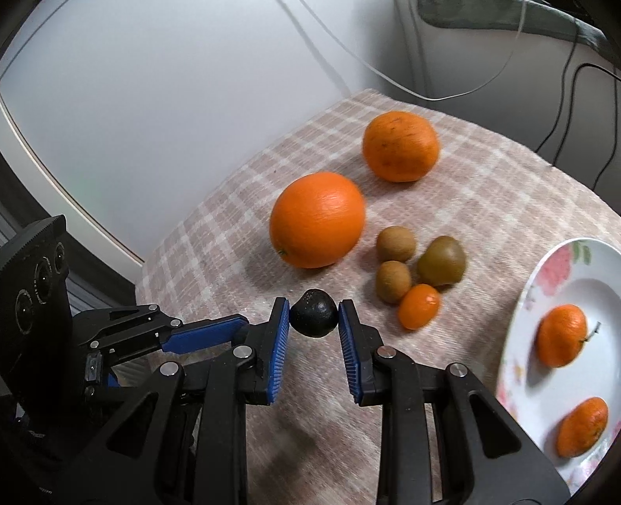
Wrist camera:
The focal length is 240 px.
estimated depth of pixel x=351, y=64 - 30.5 centimetres
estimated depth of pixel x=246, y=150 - 31.6 centimetres
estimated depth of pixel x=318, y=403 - 12.8 centimetres
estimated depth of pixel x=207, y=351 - 17.1 centimetres
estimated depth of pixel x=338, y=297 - 16.4 centimetres
